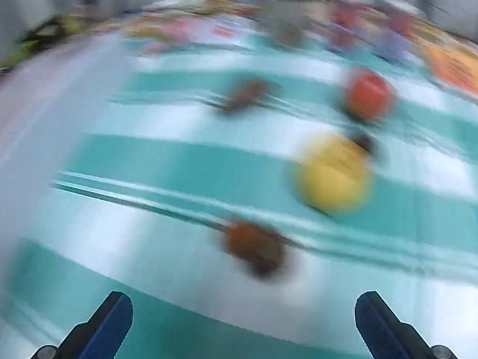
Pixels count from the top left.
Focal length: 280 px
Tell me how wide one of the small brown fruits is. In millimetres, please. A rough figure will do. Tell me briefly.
I'd estimate 31 millimetres.

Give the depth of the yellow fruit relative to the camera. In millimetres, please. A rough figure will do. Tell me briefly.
That's 209 millimetres.

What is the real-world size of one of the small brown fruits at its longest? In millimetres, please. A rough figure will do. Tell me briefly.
It's about 53 millimetres long.

